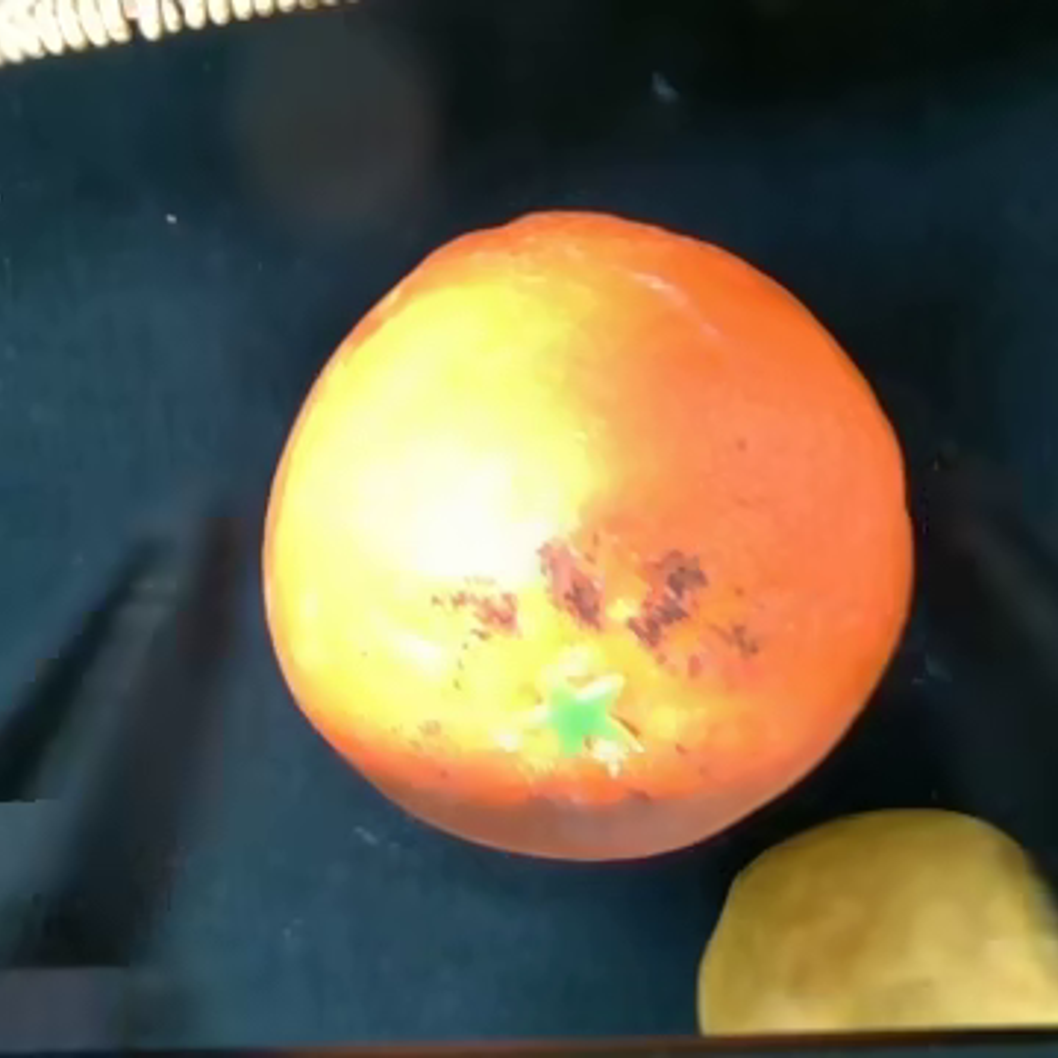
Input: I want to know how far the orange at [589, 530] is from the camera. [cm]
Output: 7.7 centimetres.
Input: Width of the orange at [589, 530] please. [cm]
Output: 6.2 centimetres.
